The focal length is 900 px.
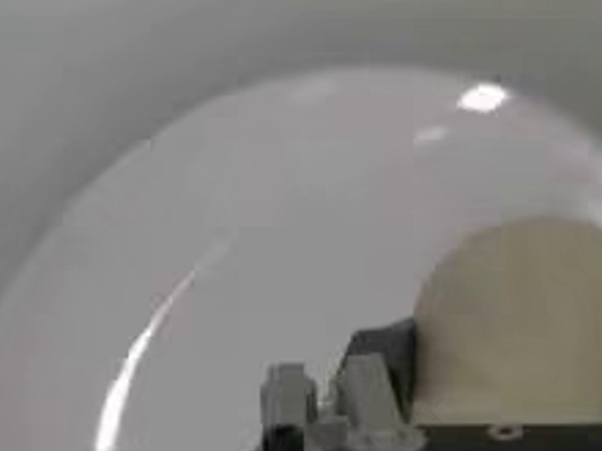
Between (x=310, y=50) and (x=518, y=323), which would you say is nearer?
(x=518, y=323)

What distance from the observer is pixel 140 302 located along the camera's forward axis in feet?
1.26

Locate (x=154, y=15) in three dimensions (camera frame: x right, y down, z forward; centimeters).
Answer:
(-5.9, -8.8, 38.8)

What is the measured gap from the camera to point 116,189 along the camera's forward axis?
1.193 feet

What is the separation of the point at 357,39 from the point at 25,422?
198mm

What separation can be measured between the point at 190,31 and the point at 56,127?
65 millimetres

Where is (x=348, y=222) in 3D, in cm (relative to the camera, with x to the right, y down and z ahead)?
(2.1, -0.1, 38.9)

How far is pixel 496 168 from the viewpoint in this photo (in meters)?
0.38

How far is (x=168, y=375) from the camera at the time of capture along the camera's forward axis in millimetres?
392

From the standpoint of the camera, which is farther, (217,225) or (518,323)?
(217,225)

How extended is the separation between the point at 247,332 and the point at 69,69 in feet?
0.42

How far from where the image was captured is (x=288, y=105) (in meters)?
0.36

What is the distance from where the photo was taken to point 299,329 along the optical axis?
394 mm

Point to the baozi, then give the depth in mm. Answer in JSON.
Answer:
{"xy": [537, 318], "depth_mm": 222}

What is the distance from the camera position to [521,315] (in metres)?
0.22

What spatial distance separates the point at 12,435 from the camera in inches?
14.89

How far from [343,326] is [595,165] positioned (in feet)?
0.42
